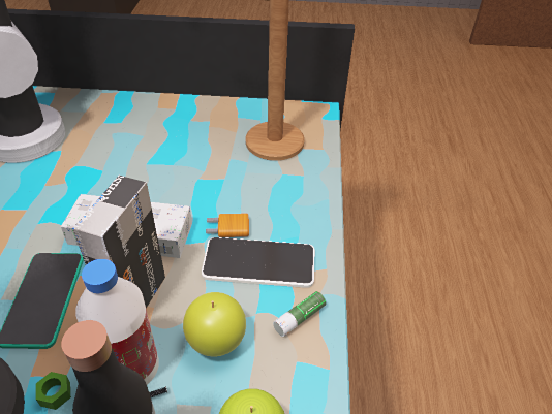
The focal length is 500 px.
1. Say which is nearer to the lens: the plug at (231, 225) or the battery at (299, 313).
the battery
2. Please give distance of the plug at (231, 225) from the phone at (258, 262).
around 7.5 centimetres
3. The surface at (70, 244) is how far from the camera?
around 70.2 centimetres
